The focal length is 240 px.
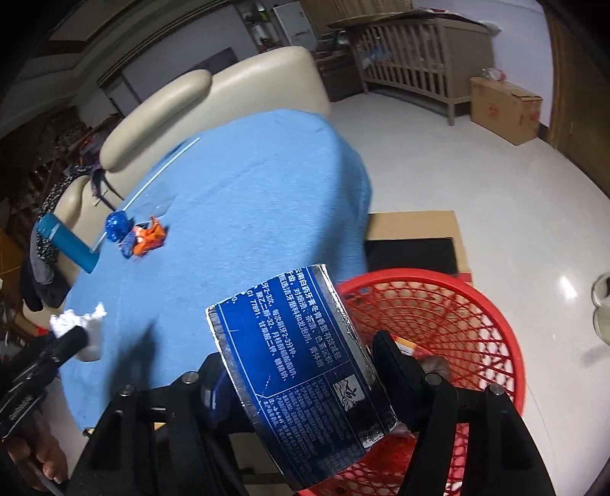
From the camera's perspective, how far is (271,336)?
0.085 meters

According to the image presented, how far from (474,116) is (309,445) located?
2071 mm

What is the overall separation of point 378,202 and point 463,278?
0.825 metres

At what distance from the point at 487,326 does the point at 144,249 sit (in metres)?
0.473

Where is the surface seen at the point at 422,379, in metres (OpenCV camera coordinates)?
(0.042, 0.041, 0.072)

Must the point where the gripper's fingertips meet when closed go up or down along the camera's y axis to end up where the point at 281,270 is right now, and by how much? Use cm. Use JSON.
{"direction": "up", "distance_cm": 3.4}

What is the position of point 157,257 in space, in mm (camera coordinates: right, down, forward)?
(-230, -16, 305)

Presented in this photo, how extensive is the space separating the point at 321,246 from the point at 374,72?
8.145 ft

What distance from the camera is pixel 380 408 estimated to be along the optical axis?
80 mm

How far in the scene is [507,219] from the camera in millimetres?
771

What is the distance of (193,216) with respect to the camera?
325 mm

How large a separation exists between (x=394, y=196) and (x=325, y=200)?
0.960 meters

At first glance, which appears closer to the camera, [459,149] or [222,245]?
[222,245]

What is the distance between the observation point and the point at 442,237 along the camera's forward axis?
363 mm

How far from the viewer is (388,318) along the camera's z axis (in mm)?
257

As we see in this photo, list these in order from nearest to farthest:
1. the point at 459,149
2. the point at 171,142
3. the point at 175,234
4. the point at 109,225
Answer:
the point at 175,234 → the point at 109,225 → the point at 171,142 → the point at 459,149

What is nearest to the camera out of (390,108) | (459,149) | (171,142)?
(171,142)

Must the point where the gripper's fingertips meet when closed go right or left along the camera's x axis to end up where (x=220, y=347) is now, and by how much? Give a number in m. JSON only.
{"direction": "left", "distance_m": 0.034}

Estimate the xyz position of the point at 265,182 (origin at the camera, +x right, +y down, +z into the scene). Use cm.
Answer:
(-5.8, -11.5, 30.0)

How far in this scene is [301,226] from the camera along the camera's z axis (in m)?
0.229

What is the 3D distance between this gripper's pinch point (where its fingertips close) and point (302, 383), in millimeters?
50

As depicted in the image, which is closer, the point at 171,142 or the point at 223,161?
the point at 223,161

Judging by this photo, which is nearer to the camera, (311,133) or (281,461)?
(281,461)

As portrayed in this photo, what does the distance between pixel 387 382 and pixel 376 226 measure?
37.2 centimetres

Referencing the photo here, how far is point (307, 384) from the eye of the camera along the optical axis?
3.16 inches

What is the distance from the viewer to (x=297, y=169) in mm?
293

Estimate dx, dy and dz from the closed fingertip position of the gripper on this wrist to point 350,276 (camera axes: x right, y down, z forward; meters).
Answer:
(0.046, -0.027, 0.133)
